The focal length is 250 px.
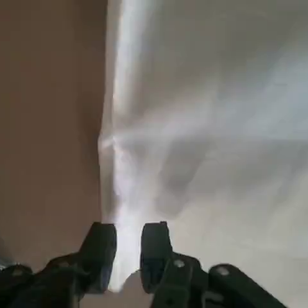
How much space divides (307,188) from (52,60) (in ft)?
0.54

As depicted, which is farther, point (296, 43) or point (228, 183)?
point (228, 183)

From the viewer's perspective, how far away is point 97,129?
157 mm

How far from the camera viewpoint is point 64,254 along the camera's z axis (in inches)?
10.80

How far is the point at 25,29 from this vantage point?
0.413 feet

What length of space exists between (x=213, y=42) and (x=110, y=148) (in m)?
0.09

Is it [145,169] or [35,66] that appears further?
[145,169]

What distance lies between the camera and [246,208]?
0.17m

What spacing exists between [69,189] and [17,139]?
5.5 centimetres

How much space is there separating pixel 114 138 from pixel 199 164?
5.7cm

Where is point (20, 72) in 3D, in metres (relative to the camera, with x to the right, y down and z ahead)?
(-0.078, -0.048, 0.142)

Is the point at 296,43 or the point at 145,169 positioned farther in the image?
the point at 145,169

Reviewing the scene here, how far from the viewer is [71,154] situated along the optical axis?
0.17 metres

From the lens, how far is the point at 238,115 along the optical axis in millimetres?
132

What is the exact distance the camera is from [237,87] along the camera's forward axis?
0.12 metres

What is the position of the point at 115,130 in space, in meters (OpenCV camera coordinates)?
(-0.025, -0.015, 0.158)

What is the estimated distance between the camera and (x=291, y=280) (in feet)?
0.69
